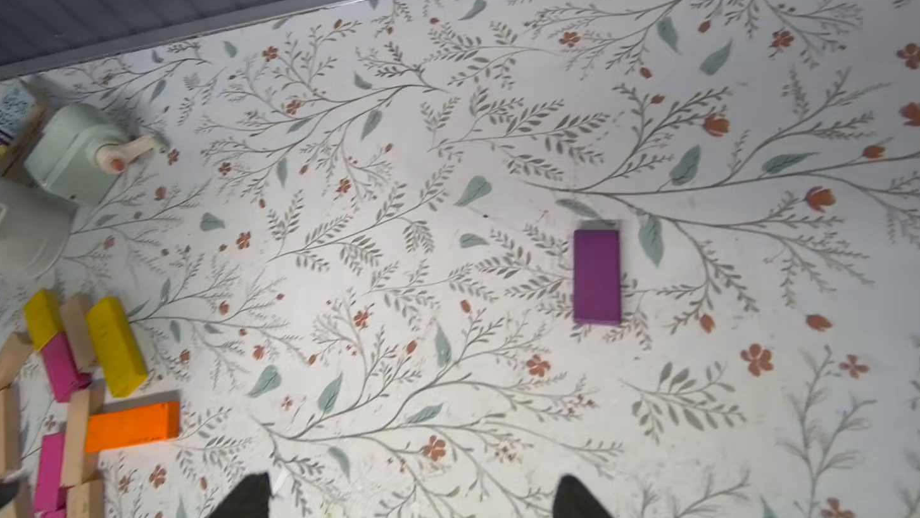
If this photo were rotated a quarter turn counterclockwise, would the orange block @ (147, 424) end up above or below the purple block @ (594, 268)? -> below
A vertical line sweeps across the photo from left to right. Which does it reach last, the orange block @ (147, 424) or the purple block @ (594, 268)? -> the purple block
